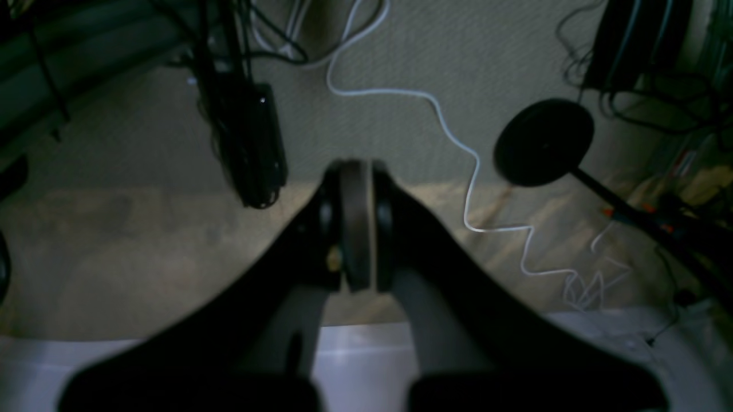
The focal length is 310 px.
What's the depth to the point at [624, 302]? Round it. Tell me briefly.
Depth: 122 cm.

How far into the scene is the point at [476, 177], counting from the camera? Round it. Tell me briefly.
About 77 cm from the camera.

Estimate depth: the point at [652, 79]. Round it. Tell me briefly.
Maybe 65 cm.

What is the depth value of the point at [699, 102]? Round it. Tell me briefly.
70 cm from the camera.

Does the point at [389, 71] appear closer to the camera than the point at [603, 162] in this picture? Reply YES or NO.
YES

Let me know the depth of the point at [133, 218]. Round it. Tell me briefly.
Looks like 73 cm.

